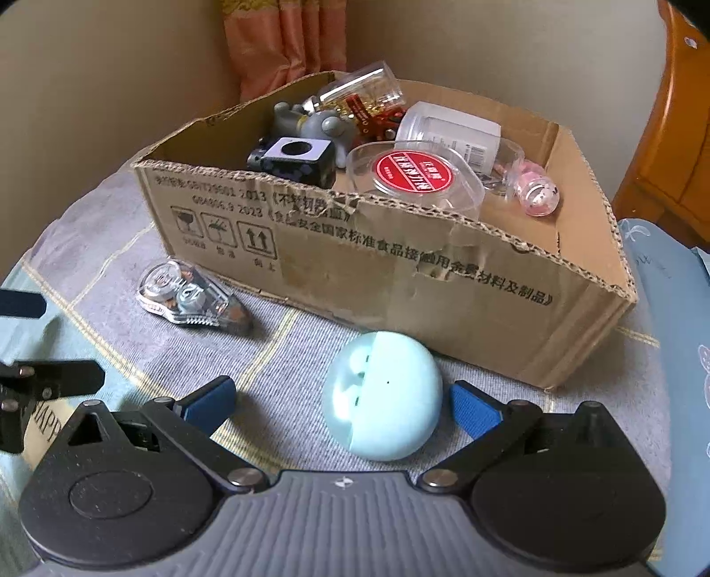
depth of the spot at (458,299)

4.9 inches.

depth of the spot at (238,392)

5.9 inches.

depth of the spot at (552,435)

2.9 inches.

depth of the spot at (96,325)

6.7 inches.

